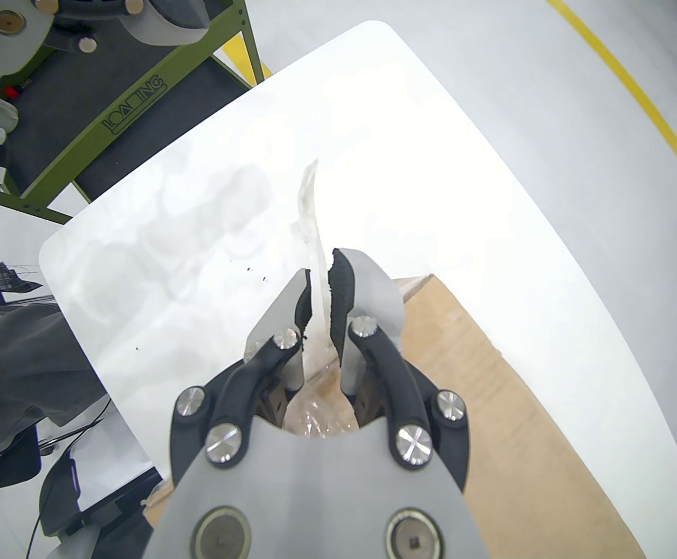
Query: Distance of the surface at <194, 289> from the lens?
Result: I'd estimate 304mm.
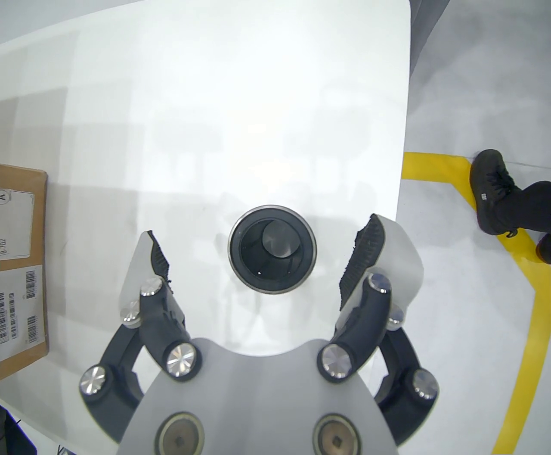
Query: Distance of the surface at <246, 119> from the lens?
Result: I'd estimate 187mm.
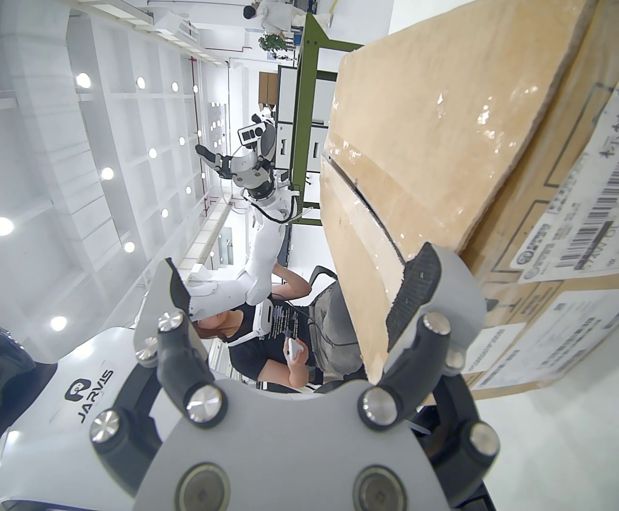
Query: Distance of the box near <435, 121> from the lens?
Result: I'd estimate 101mm.
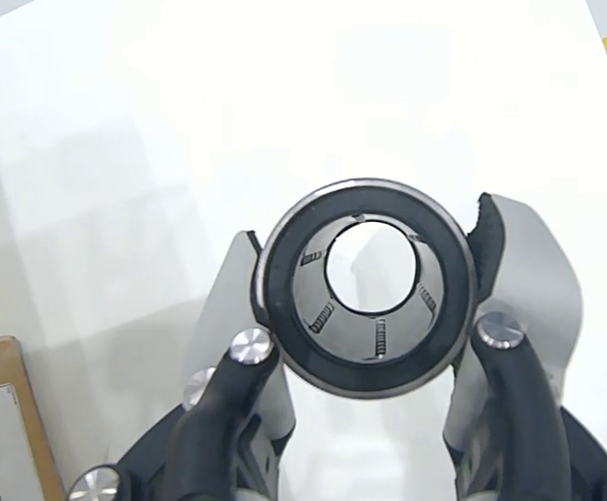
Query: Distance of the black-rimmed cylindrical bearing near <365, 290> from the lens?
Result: I'd estimate 247mm.
